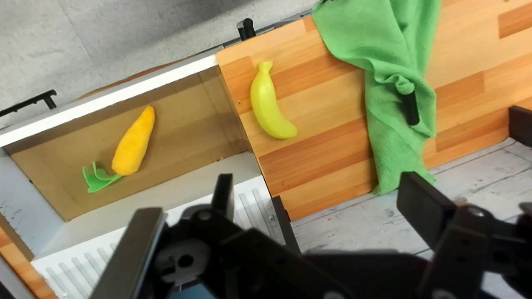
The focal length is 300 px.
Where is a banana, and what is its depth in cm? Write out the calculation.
Pixel: (276, 125)
Opposite edges: (257, 73), (282, 139)
Size in pixels = √((282 - 257)² + (139 - 73)²) = 71 px
Real size ≈ 8.3 cm
Depth = focal length × real size / size in pixels = 300 × 8.3 / 71 = 35.1 cm
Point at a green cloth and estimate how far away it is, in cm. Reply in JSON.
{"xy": [377, 32], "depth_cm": 32.7}
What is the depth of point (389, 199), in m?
0.390
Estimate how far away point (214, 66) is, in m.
0.418
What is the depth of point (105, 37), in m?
0.864
